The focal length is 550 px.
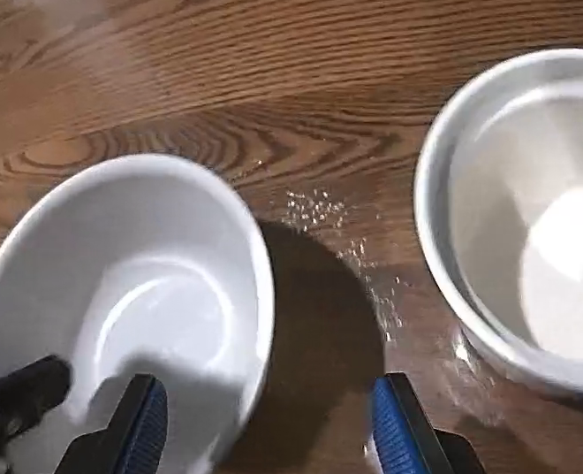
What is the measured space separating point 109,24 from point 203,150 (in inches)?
5.53

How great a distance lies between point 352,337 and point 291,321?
22mm

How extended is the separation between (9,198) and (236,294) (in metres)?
0.171

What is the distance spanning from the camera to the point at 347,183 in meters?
0.202

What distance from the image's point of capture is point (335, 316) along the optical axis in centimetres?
18.2

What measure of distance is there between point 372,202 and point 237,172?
5.9 cm

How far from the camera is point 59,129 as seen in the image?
0.276m

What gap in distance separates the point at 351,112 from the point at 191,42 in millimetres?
106

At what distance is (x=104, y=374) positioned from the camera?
0.181m

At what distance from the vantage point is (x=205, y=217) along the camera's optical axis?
0.536 feet

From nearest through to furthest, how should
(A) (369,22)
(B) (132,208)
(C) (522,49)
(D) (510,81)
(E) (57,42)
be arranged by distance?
(D) (510,81), (B) (132,208), (C) (522,49), (A) (369,22), (E) (57,42)

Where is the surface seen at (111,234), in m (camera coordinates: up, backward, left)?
(0.001, -0.178, 0.061)

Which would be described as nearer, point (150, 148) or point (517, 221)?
point (517, 221)

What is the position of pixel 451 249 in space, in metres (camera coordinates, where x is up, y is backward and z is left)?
(-0.003, -0.120, -0.036)

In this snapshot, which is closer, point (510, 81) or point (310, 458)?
point (510, 81)

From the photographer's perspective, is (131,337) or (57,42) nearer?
(131,337)

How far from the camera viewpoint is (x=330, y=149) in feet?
0.692

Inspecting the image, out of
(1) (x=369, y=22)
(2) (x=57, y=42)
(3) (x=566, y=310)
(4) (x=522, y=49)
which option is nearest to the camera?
(3) (x=566, y=310)

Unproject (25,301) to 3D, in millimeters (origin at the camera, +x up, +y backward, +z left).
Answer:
(-22, -172, 92)

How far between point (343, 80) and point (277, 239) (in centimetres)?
7.6

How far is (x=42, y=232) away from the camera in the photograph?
6.64 inches

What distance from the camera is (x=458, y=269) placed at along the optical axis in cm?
11.8

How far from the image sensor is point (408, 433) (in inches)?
3.76
